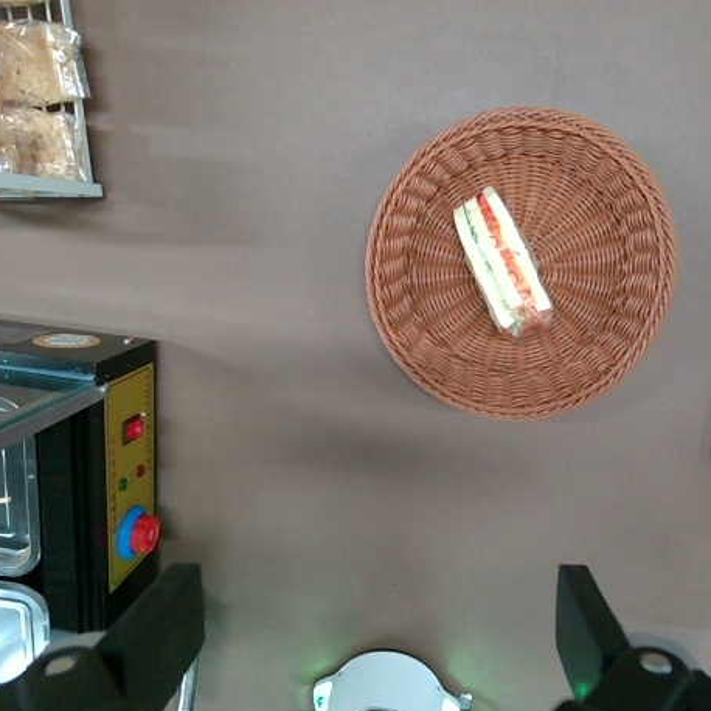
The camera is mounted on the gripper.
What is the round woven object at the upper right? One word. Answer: Basket
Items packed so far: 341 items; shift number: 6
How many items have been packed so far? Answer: 341 items
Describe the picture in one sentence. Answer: A wrapped sandwich lies in a round wicker basket on a grey surface, with a black and yellow machine and a rack of packaged food at the left and dark gripper parts along the bottom.
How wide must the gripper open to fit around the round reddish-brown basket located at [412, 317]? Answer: 29.2 centimeters.
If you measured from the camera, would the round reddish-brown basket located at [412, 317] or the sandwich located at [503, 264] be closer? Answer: The sandwich.
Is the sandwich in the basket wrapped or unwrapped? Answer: Wrapped in clear plastic
